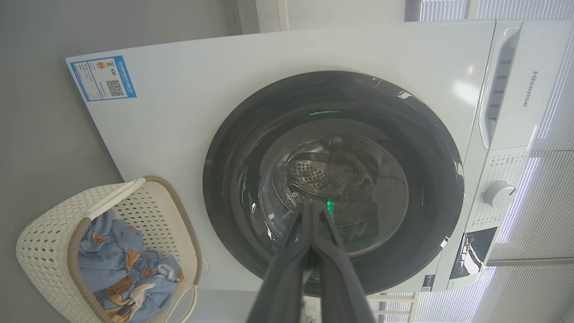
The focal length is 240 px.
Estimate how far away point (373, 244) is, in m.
0.536
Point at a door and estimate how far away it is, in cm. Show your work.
Location: (238, 155)
Edges: (205, 160), (457, 196)
Size in the image = √((457 - 205)² + (196 - 160)²) = 255 px
Actual size ≈ 44.7 cm
Depth = focal length × actual size / size in the image = 240 × 44.7 / 255 = 42.1 cm
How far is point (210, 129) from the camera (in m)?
0.434
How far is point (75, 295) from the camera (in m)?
0.327
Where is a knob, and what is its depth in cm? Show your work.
Location: (498, 194)
Edges: (492, 206), (507, 182)
Size in the image = √((507 - 492)² + (206 - 182)²) = 28 px
Actual size ≈ 5.4 cm
Depth = focal length × actual size / size in the image = 240 × 5.4 / 28 = 46.3 cm
